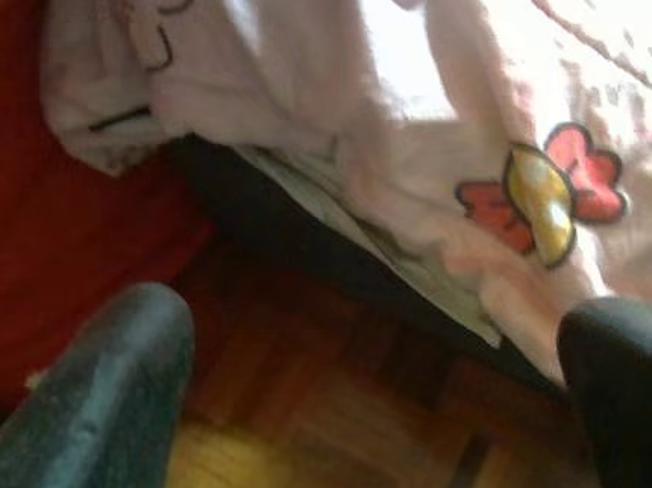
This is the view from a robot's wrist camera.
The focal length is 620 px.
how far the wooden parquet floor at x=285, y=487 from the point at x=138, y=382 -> 0.634 metres.
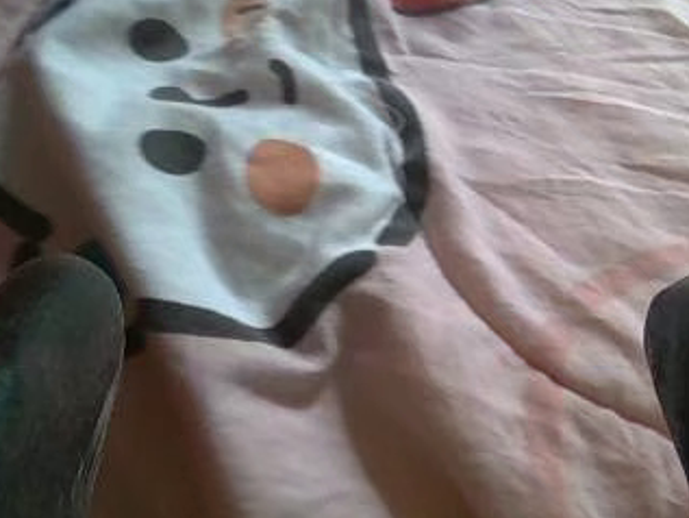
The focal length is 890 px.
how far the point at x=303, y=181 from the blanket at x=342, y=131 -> 0.029 metres.
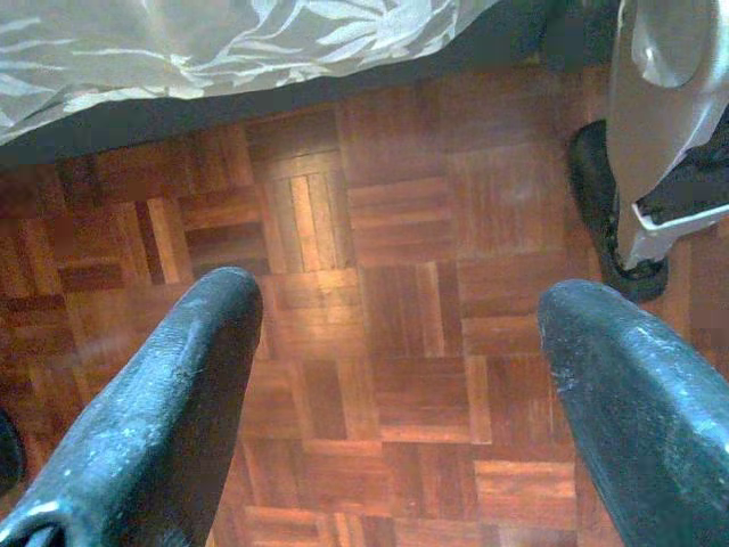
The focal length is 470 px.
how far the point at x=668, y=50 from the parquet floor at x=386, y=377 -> 0.538 metres.
